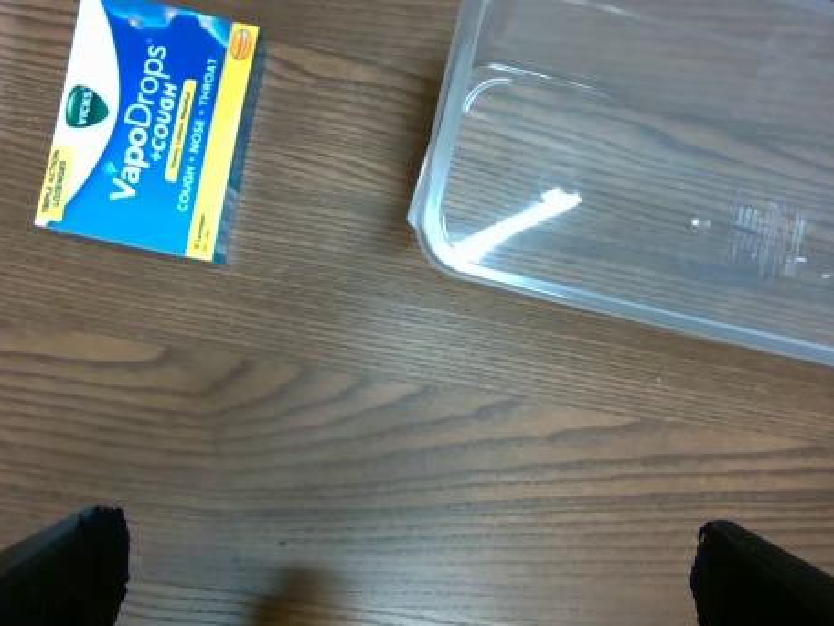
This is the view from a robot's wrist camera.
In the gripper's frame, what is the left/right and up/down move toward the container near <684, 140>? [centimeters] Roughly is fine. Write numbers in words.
right by fifteen centimetres / up by two centimetres
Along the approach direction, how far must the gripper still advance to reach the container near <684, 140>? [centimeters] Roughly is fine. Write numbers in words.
twenty-seven centimetres
